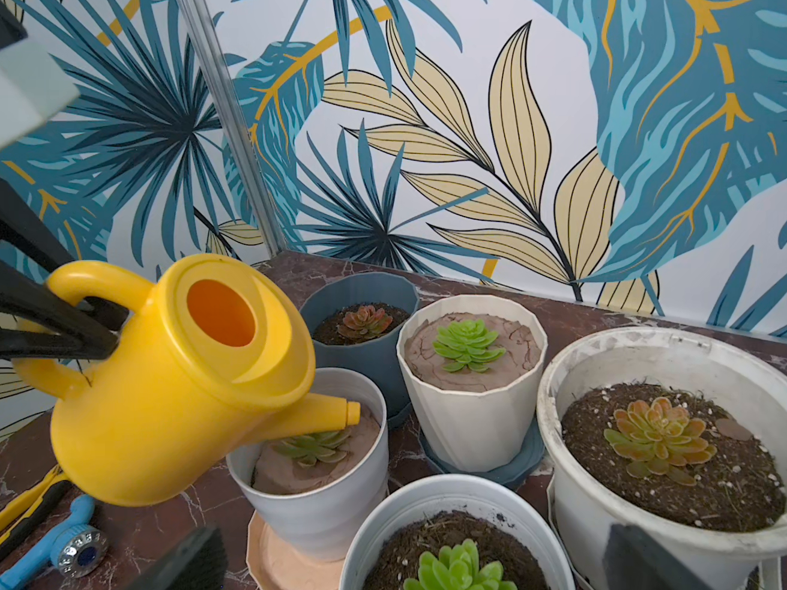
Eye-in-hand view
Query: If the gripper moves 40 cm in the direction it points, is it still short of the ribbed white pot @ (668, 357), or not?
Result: No.
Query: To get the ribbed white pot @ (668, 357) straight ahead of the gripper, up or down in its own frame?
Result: Down.
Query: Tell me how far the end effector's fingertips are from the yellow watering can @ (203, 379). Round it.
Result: 14 cm.
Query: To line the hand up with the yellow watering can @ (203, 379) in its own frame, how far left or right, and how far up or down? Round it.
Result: Left: 10 cm, then down: 2 cm.
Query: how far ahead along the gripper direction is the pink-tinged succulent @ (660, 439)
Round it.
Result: 15 cm.
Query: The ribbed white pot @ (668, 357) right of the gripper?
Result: Yes.
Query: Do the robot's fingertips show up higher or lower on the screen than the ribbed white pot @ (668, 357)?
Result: Lower.
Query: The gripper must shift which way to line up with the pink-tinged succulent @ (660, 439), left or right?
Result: Right.
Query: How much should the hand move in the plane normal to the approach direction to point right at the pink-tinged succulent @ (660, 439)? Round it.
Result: Right: 17 cm, then down: 11 cm.
